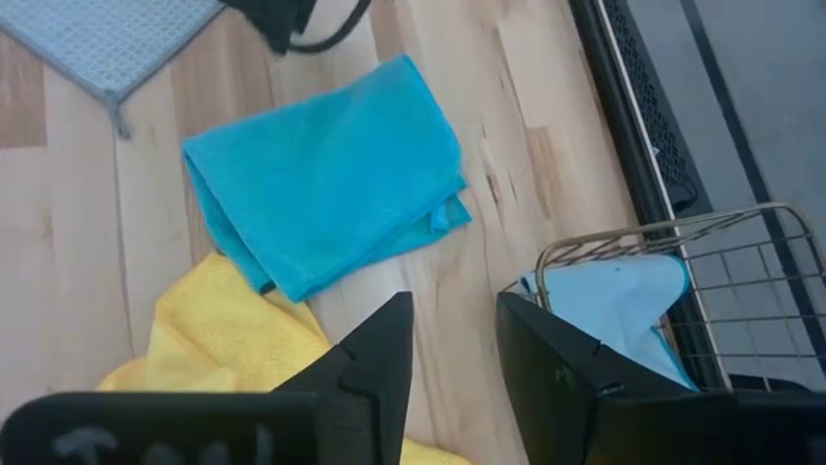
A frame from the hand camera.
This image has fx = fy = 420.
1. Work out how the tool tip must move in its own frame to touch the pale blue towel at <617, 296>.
14.1 centimetres right, 9.7 centimetres down, 18.1 centimetres forward
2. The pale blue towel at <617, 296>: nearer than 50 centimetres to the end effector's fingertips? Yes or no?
yes
